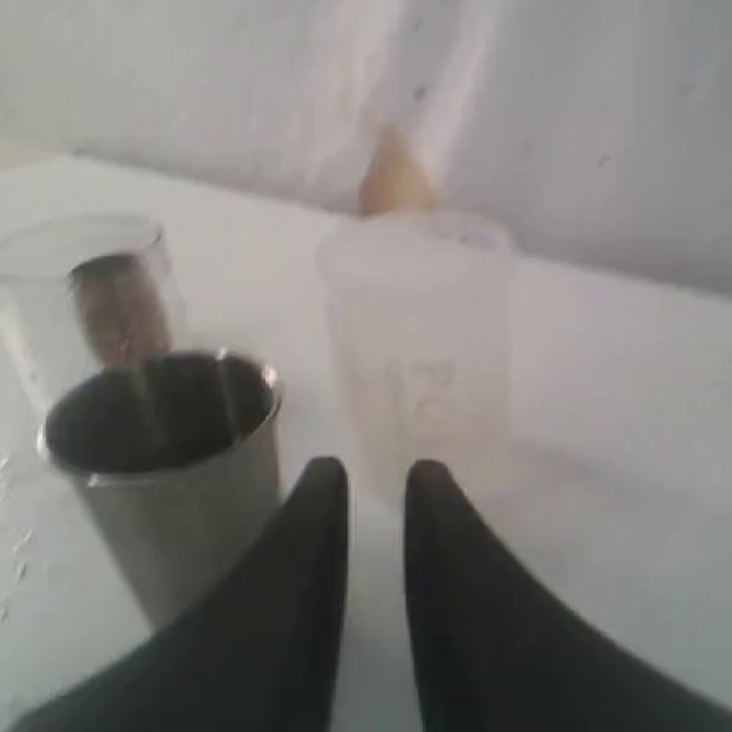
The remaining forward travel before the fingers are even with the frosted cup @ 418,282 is 22.5 centimeters.
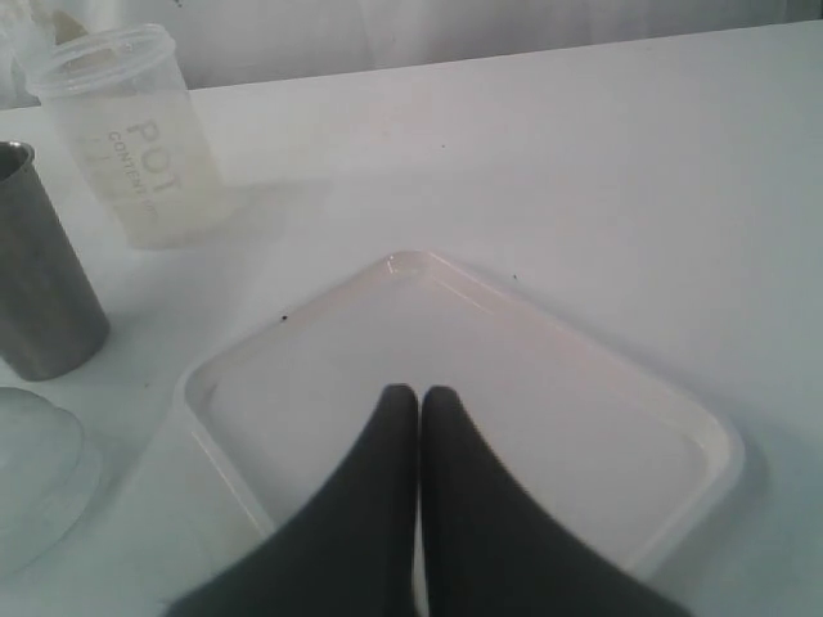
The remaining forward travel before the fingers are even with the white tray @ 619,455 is 13.8 centimeters.
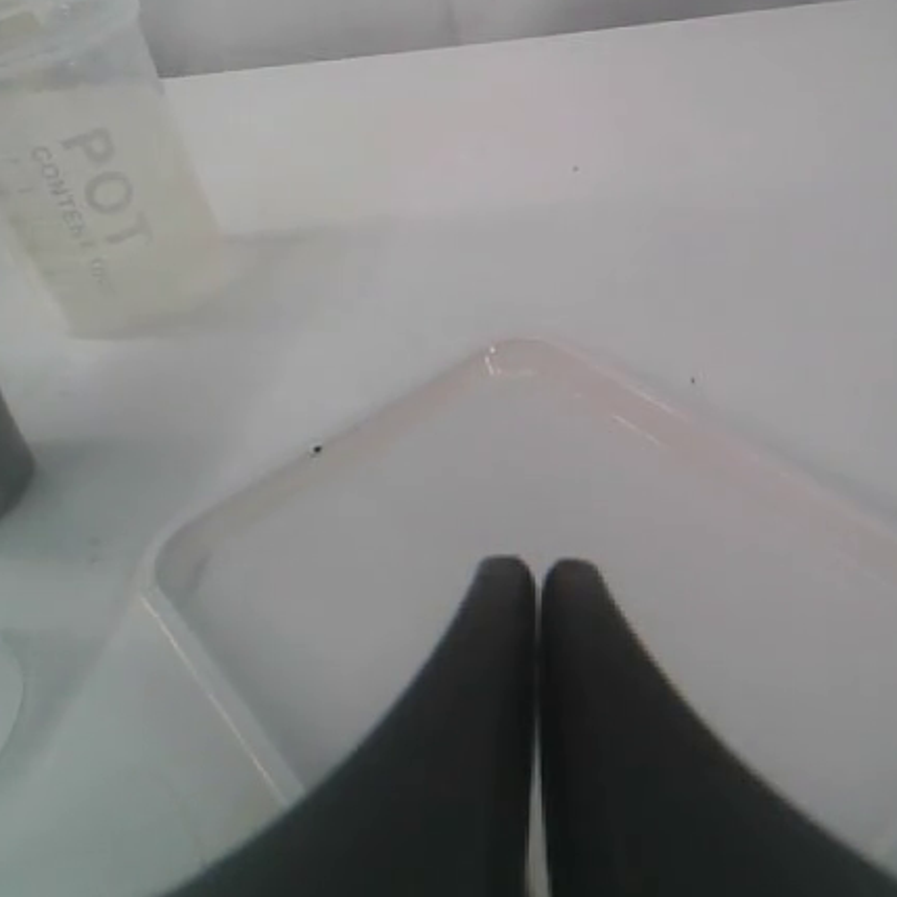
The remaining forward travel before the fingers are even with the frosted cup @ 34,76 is 33.7 centimeters.
